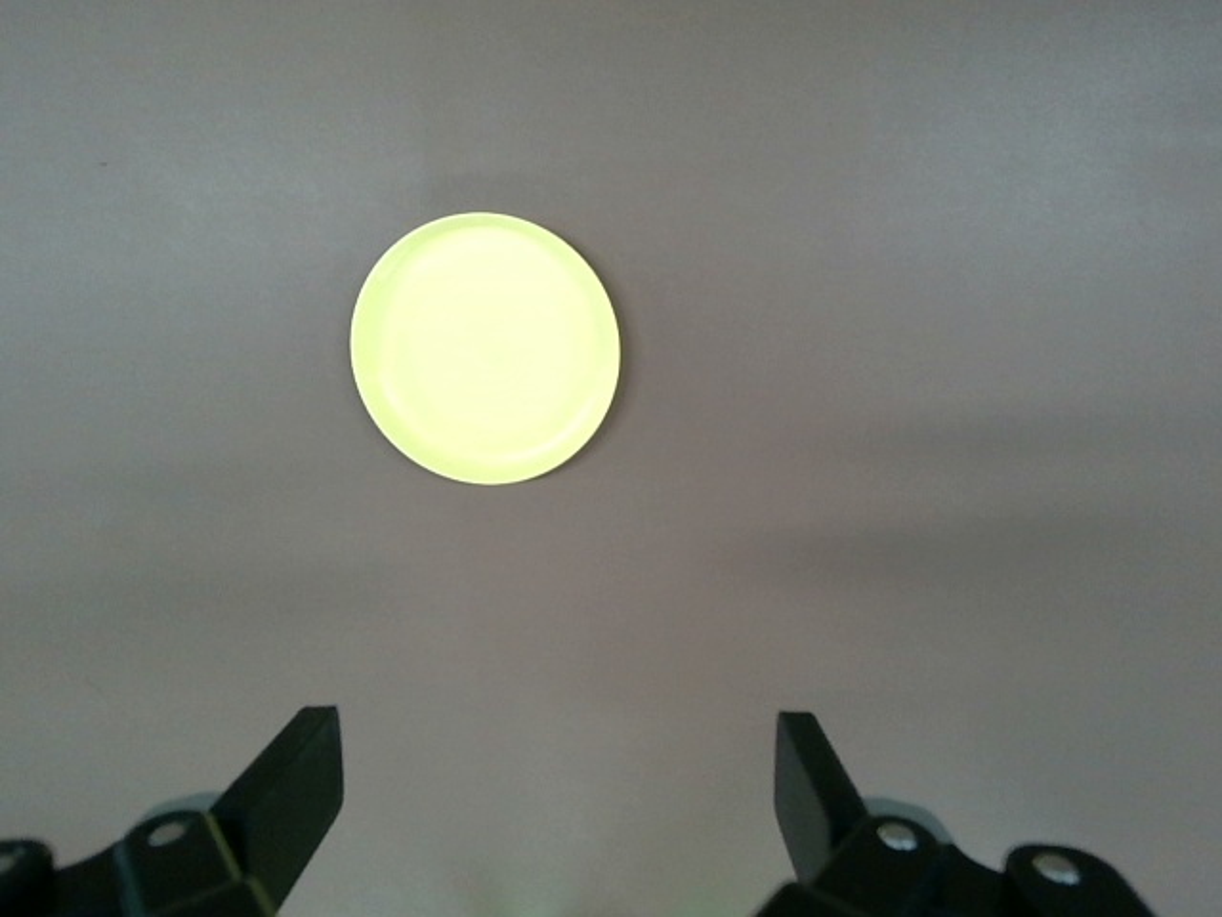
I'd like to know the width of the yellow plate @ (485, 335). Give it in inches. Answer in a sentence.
It's about 7.2 inches across.

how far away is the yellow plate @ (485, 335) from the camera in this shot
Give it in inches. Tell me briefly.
Close to 20.2 inches.

